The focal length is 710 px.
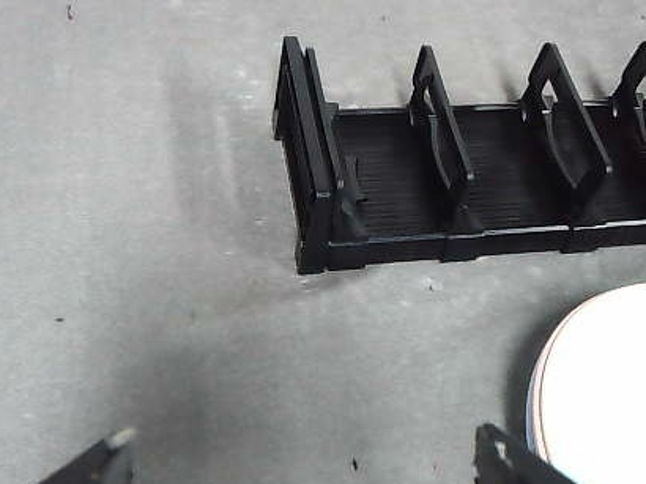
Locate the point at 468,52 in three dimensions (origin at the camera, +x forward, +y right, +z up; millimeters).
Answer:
(556, 110, 143)

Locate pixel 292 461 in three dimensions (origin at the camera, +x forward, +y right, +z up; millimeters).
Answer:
(368, -16, -115)

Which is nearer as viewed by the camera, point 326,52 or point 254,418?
point 254,418

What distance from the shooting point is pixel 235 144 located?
0.477 m

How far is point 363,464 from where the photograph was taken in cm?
37.2

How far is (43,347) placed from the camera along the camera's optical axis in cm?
38.2

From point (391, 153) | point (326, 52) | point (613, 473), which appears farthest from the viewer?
point (326, 52)

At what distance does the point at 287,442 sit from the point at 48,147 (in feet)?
0.792

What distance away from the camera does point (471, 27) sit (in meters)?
0.572

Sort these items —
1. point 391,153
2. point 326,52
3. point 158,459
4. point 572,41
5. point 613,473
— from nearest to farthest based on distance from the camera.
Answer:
point 158,459 → point 613,473 → point 391,153 → point 326,52 → point 572,41

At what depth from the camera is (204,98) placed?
0.494 metres

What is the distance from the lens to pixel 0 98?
47.0 cm

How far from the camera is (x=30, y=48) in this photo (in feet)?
1.630

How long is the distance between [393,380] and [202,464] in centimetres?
11.5

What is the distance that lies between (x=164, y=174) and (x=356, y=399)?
0.617ft

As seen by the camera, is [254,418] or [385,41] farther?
[385,41]

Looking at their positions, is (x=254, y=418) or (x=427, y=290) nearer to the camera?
(x=254, y=418)

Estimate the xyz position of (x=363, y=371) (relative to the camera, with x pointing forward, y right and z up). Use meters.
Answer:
(0.401, 0.023, -0.073)

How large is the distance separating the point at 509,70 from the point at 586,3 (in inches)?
4.44

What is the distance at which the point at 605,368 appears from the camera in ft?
1.372

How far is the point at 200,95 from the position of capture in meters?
0.496

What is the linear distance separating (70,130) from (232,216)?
122 millimetres

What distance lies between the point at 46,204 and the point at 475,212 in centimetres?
26.3
